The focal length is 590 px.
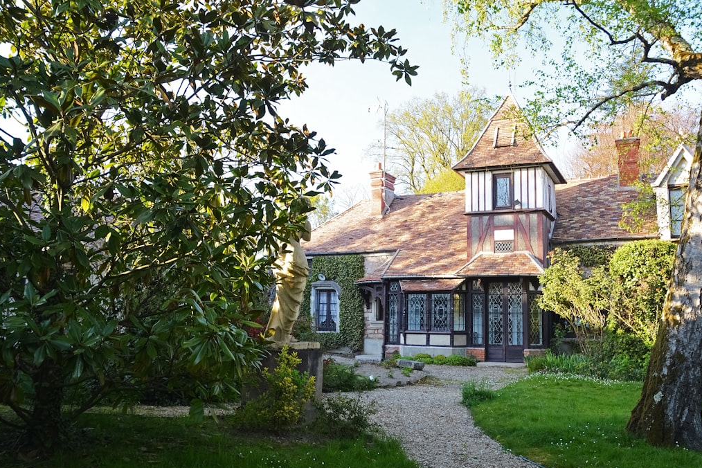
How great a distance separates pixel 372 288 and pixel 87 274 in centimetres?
1837

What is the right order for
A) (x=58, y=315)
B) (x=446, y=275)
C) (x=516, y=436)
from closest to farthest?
(x=58, y=315), (x=516, y=436), (x=446, y=275)

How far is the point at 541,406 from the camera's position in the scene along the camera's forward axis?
968cm

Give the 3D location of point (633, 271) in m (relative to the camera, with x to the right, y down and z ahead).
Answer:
(7.05, 0.92, 14.77)

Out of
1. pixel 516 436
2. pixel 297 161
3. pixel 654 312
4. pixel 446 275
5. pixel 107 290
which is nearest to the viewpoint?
pixel 107 290

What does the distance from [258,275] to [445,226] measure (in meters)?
18.7

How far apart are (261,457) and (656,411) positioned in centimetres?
436

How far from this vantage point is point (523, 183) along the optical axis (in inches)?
775

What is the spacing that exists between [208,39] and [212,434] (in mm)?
3937

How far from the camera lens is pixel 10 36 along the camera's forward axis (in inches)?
205

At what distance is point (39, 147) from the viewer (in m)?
4.03

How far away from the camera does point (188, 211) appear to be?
3.94 metres

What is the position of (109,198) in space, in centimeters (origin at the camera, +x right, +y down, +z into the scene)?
(-193, -29, 477)

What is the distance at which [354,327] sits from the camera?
22.7 m

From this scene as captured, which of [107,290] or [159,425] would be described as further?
[159,425]

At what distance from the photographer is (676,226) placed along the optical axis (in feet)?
62.1

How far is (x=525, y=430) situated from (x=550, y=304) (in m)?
8.95

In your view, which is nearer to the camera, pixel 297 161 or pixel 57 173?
pixel 57 173

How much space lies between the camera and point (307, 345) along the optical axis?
24.4 ft

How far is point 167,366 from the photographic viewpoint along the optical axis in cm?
463

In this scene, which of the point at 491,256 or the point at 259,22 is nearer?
the point at 259,22

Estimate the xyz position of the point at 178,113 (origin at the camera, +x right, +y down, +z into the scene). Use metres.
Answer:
(-1.32, -0.92, 4.55)

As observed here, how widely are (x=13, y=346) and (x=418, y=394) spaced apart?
9508mm
